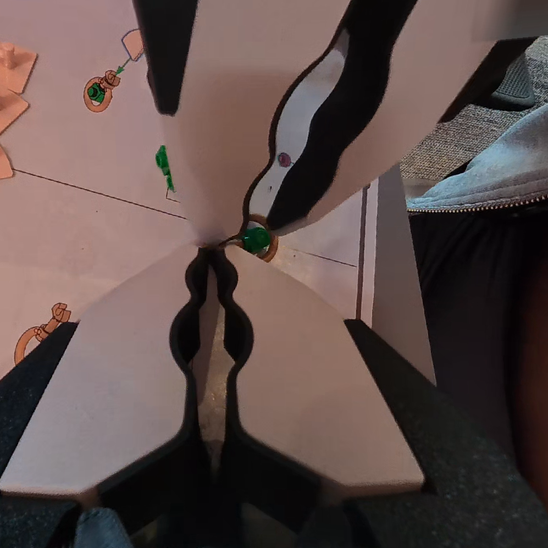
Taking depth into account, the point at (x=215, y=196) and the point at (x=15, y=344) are 0.068m apart.
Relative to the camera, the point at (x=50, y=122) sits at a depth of 0.130m.
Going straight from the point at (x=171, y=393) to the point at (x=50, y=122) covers 0.102m.
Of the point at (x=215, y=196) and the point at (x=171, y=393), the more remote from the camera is the point at (x=215, y=196).
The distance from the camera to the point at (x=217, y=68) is 0.081m.
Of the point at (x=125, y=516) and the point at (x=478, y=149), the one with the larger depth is the point at (x=478, y=149).
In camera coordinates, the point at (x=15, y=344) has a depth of 0.112m.
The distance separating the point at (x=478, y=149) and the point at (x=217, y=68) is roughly 1.470m.
